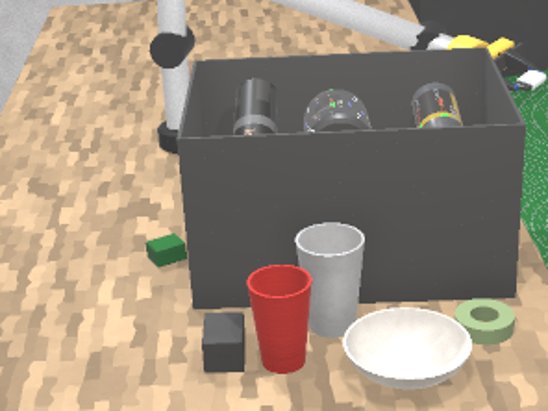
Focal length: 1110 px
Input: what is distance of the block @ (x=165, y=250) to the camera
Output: about 140 centimetres
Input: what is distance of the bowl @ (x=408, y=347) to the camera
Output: about 122 centimetres
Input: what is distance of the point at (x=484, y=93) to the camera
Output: about 145 centimetres
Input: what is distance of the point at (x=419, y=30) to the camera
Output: about 174 centimetres
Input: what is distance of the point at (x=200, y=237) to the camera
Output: about 127 centimetres
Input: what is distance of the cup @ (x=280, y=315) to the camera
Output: about 115 centimetres
